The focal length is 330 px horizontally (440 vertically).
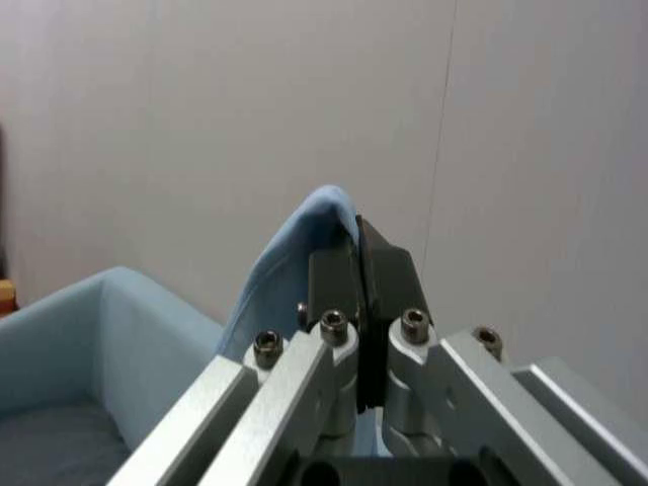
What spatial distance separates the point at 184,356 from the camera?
948mm

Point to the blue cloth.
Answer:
(293,258)

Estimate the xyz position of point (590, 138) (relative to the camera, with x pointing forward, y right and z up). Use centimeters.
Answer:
(48.8, 40.4, 11.9)

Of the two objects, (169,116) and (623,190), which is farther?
(169,116)

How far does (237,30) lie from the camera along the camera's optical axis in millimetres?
994

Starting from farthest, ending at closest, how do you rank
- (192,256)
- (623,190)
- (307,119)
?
1. (192,256)
2. (307,119)
3. (623,190)

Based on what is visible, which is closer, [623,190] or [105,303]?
[623,190]

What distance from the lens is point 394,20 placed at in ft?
2.25

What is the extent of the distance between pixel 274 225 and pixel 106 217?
3.700ft

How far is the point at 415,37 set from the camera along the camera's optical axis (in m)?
0.66

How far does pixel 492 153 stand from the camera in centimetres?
57.3

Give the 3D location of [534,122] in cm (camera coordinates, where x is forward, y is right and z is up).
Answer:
(53.3, 34.8, 15.0)

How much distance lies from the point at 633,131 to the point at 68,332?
1.59 m

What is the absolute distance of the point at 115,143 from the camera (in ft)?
4.88

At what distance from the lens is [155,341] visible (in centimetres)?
105.0

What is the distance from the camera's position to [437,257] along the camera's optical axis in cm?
63.5

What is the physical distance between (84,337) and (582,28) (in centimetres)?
156.9

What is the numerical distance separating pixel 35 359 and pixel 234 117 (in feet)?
3.06
